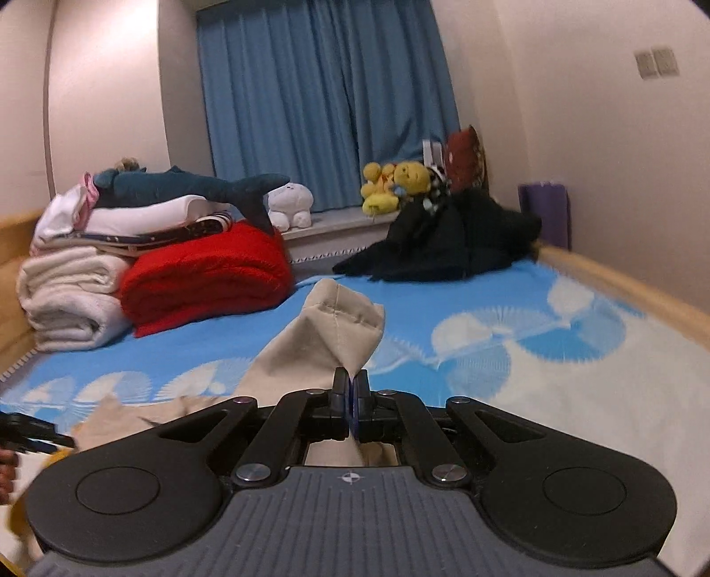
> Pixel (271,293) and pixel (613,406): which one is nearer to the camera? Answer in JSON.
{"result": "pixel (613,406)"}
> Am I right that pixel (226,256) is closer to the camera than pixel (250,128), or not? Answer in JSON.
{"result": true}
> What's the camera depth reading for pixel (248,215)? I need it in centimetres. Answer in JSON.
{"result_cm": 111.3}
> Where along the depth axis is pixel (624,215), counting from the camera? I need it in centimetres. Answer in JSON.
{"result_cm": 87.6}
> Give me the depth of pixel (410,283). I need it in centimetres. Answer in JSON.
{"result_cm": 99.2}
